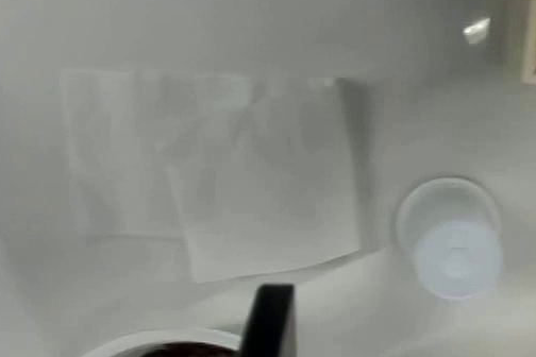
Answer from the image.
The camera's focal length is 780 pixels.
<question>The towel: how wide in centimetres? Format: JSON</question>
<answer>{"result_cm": 14}</answer>
